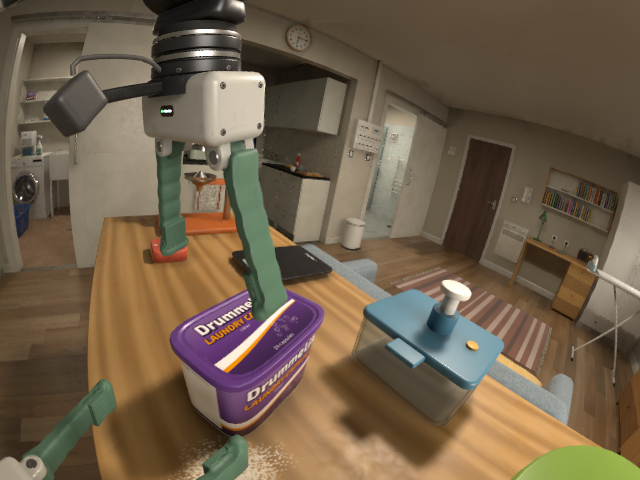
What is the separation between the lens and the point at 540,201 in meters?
3.232

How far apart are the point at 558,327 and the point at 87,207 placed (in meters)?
5.000

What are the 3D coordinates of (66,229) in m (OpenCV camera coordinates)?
(-3.040, -0.126, 2.329)

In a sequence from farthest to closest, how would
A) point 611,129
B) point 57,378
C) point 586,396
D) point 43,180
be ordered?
1. point 43,180
2. point 611,129
3. point 586,396
4. point 57,378

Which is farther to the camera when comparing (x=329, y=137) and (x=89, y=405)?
(x=329, y=137)

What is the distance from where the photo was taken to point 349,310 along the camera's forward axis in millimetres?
567

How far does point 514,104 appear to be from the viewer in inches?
110.02

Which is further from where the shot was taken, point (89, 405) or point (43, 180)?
point (43, 180)

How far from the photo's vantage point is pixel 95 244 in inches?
71.54

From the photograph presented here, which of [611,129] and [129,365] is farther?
[611,129]

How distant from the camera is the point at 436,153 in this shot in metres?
4.369

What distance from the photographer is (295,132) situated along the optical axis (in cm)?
394.4

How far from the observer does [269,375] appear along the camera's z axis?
244 mm

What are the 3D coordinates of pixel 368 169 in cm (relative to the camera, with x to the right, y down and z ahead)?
(64.8, -94.3, 357.9)

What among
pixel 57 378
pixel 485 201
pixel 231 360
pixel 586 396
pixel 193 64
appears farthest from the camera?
pixel 485 201

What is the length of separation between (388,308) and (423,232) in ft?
16.179

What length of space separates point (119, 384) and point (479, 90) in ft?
13.560

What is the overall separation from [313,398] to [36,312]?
2149 millimetres

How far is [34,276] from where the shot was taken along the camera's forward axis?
1439 millimetres

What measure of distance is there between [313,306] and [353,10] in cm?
251.7

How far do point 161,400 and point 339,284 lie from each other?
18.98 inches

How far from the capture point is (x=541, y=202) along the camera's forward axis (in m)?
3.094

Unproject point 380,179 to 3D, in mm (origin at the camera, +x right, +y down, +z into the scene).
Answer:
(1287, -1287, 5694)
